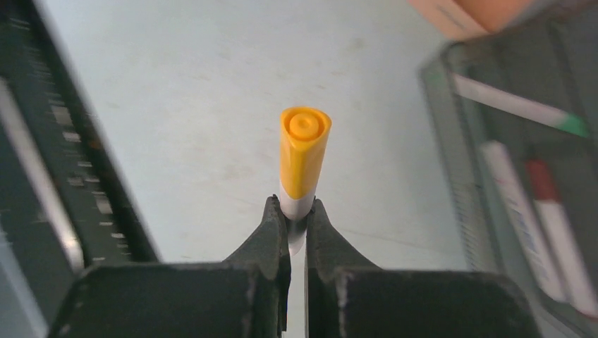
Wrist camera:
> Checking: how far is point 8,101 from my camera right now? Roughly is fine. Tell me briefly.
Looking through the camera, point 8,101 is about 31 centimeters away.
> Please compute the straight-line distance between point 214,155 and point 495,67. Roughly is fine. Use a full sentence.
The vector from point 214,155 to point 495,67 has a length of 25 centimeters.
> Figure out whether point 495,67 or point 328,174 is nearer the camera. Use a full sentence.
Of point 495,67 and point 328,174, the one nearer the lens is point 495,67.
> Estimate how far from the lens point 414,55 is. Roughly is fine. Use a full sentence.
As far as I can tell, point 414,55 is 28 centimeters from the camera.
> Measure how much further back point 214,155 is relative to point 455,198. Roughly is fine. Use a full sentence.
Point 214,155 is more remote from the camera than point 455,198 by 8 centimeters.
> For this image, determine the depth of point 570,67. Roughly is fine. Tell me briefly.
Point 570,67 has a depth from the camera of 17 centimeters.
